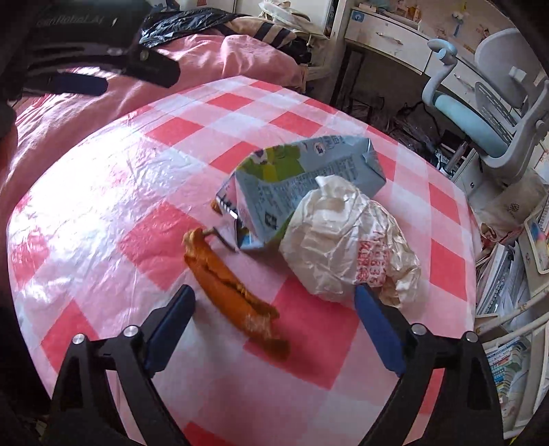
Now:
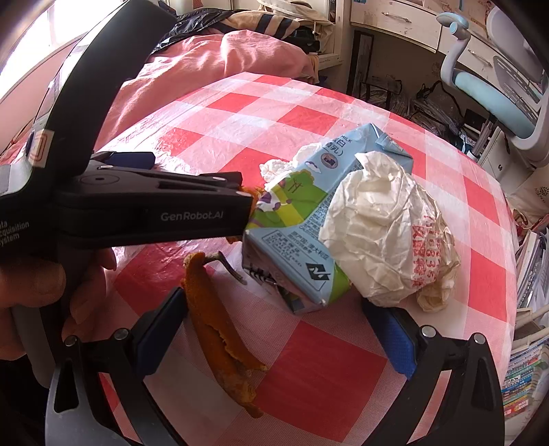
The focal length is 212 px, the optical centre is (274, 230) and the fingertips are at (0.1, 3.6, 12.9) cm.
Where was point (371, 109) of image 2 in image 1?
[352, 121]
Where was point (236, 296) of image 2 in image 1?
[230, 260]
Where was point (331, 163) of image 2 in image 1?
[319, 152]
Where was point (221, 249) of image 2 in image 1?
[214, 224]
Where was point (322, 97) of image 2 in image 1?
[309, 106]
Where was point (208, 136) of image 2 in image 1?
[208, 128]
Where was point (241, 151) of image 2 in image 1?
[237, 143]
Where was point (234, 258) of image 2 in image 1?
[226, 232]
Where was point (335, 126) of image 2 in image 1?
[319, 132]
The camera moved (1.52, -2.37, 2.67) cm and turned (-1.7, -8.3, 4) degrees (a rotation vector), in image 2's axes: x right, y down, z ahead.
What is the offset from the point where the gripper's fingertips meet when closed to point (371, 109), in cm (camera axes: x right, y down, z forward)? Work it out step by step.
Match in image 1: (352, 121)
Lens distortion: too large to triangulate
Depth ≈ 23.5 cm
Right of the camera ≈ 13.5 cm
Down from the camera ≈ -16.8 cm
Offset = (right, down, depth) − fingertips = (13.5, -16.8, 23.5) − (0.1, 3.6, 12.9) = (13.4, -20.4, 10.6) cm
Between the fingers? no
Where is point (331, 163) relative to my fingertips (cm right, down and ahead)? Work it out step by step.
Match in image 1: (319, 152)
Lens distortion: too large to triangulate
Depth ≈ 11.2 cm
Right of the camera ≈ 3.2 cm
Down from the camera ≈ -3.8 cm
Offset = (right, down, depth) − fingertips = (3.2, -3.8, 11.2) − (0.1, 3.6, 12.9) = (3.1, -7.4, -1.7) cm
Between the fingers? no
